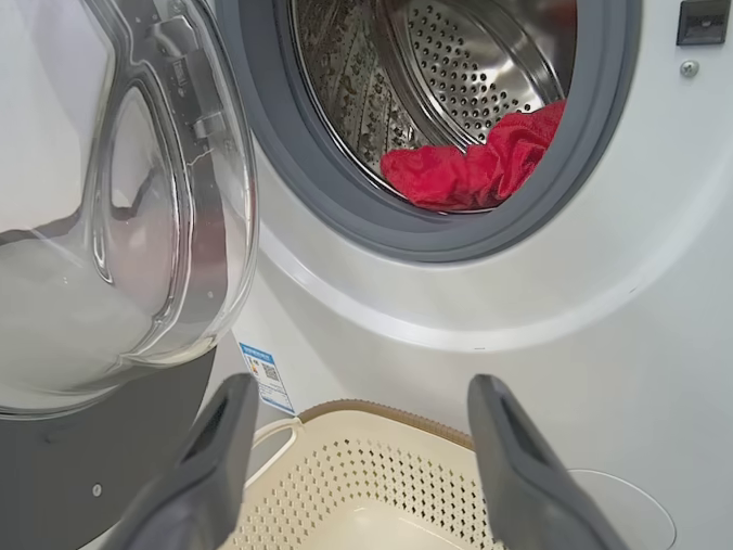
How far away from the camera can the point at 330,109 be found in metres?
0.614

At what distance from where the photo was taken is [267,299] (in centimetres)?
64.4

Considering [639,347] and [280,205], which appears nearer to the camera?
[639,347]

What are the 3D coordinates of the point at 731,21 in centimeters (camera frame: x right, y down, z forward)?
(18.4, -12.7, 28.9)

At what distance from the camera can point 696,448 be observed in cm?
39.0

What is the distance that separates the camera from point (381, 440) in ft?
1.925

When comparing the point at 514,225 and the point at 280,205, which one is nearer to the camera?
the point at 514,225

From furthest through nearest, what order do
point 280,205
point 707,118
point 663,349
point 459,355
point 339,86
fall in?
point 339,86
point 280,205
point 459,355
point 663,349
point 707,118

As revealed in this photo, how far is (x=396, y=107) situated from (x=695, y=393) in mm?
579

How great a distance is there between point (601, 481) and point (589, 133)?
0.299m

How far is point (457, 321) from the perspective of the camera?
0.498m

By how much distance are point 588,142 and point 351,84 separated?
48.0 cm

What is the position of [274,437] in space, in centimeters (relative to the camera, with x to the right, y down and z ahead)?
(-10.0, 17.7, 55.7)

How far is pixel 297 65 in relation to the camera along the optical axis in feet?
1.880

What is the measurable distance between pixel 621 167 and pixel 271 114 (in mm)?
328

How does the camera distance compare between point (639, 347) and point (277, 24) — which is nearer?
point (639, 347)

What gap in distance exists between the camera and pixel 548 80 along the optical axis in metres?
0.708

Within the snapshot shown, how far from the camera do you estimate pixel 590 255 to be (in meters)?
0.391

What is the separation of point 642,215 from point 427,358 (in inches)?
9.21

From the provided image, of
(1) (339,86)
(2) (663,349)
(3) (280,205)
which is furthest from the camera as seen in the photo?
(1) (339,86)

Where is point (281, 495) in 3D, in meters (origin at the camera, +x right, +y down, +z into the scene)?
(-0.096, 0.246, 0.566)

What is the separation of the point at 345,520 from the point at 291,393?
191 millimetres

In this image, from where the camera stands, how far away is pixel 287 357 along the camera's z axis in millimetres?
685
